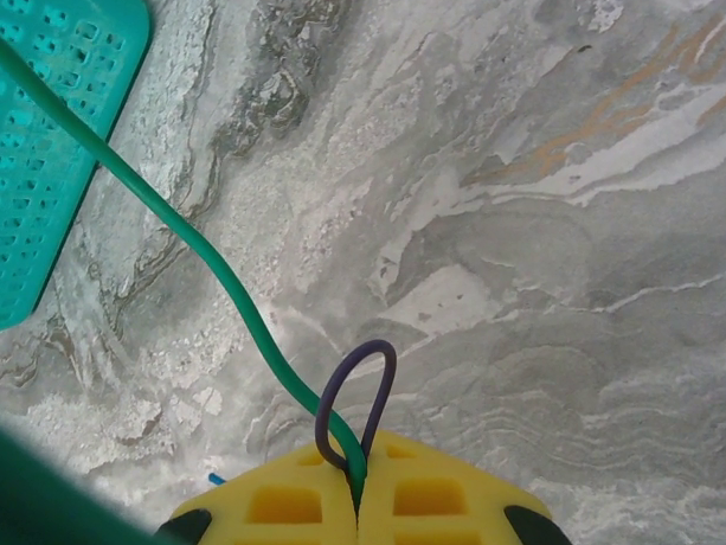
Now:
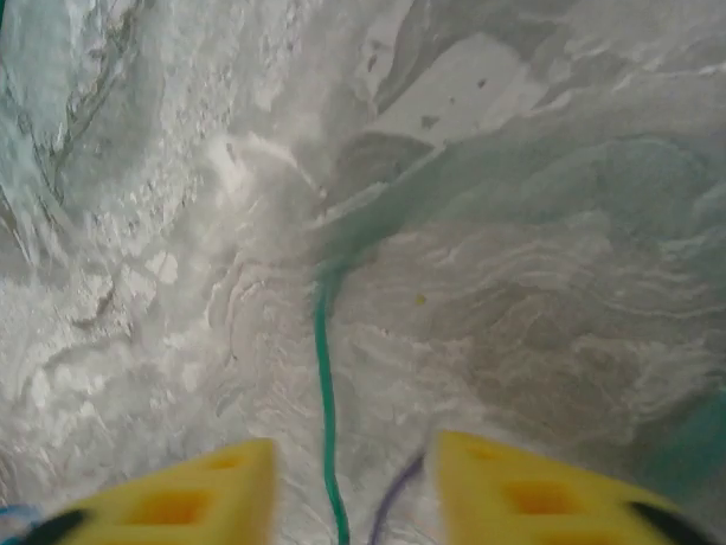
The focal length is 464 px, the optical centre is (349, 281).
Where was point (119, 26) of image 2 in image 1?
[187, 214]
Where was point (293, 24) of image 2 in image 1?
[326, 236]
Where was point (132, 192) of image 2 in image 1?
[186, 337]
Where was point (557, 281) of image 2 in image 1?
[516, 437]
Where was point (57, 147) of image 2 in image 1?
[122, 294]
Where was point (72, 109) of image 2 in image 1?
[140, 267]
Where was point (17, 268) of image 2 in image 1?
[68, 388]
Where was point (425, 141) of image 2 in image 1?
[421, 330]
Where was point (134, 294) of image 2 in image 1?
[180, 420]
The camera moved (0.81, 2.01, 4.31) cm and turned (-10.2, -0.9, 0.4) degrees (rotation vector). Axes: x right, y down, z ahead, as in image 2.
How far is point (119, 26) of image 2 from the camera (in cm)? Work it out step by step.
Match in image 1: (187, 214)
Lens distortion: small
Corrected for the turn = (187, 214) rotated by (10.2, 0.9, -0.4) degrees = (188, 128)
Disparity in y = 128 - 26 = 102 px
Pixels from centre = 128 - 281 = -153 px
Depth = (focal length * move down - pixels from centre * move ahead) / disparity = (464 * 2.01 - (-153) * 4.31) / 102 = (932.64 - (-659.43)) / 102 = 1592.07 / 102 = 15.6 cm
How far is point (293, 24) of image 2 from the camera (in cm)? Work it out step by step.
Match in image 1: (326, 236)
Lens distortion: small
Corrected for the turn = (326, 236) rotated by (10.2, 0.9, -0.4) degrees = (332, 150)
Disparity in y = 150 - 24 = 126 px
Pixels from centre = 150 - 281 = -131 px
Depth = (focal length * move down - pixels from centre * move ahead) / disparity = (464 * 2.01 - (-131) * 4.31) / 126 = (932.64 - (-564.61)) / 126 = 1497.25 / 126 = 11.9 cm
